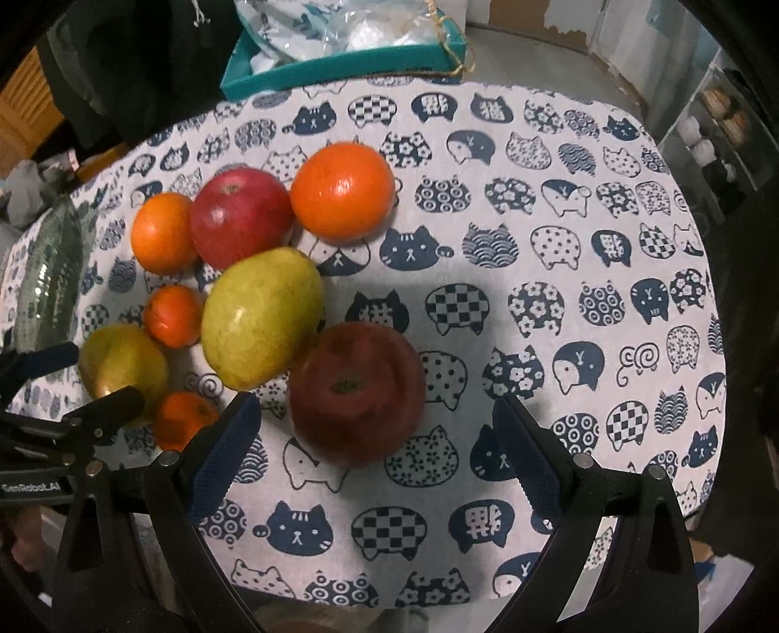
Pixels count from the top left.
Which is it for the dark red apple at x=355, y=394 to reach the teal crate at x=393, y=60: farther from the camera, or closer to it?
=> farther
Does the dark red apple at x=355, y=394 come in wider than 140 millimetres?
=> No.
What vertical direction in the picture is the dark red apple at x=355, y=394 from the teal crate at x=393, y=60, up or down?
=> down
